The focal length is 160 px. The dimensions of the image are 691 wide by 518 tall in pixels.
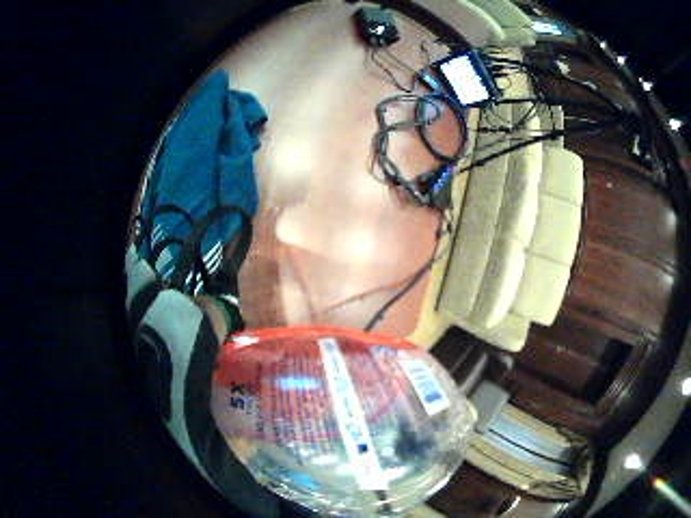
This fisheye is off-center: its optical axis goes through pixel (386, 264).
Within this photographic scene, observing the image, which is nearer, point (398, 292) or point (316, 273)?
point (316, 273)

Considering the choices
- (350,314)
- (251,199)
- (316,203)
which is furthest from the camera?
(350,314)

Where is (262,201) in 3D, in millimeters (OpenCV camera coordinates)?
(-145, -74, 152)

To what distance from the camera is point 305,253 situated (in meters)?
0.203

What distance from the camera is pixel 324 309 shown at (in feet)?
0.802

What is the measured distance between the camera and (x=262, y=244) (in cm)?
16.8

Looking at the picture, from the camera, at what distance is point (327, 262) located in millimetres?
224

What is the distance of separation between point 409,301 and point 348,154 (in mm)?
297

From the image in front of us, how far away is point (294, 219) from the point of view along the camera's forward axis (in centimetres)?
18.1

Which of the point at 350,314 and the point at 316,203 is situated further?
the point at 350,314

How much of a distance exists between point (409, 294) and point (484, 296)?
62.7cm

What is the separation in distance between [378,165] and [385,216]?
8.0 centimetres

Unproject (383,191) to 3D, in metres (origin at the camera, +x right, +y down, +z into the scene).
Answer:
(-0.005, -0.112, 0.235)

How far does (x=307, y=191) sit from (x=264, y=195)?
5.3cm

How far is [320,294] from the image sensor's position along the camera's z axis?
0.233 meters

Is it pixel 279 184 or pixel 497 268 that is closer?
pixel 279 184

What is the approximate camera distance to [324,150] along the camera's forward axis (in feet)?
0.553

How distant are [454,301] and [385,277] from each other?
0.677 m

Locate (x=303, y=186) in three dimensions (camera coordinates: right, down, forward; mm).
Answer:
(-101, -95, 173)

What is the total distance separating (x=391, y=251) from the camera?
28.3cm

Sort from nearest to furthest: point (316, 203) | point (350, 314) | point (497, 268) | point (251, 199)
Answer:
point (251, 199) < point (316, 203) < point (350, 314) < point (497, 268)

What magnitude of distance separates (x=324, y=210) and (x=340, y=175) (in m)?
0.050

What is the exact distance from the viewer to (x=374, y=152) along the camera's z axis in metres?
0.207
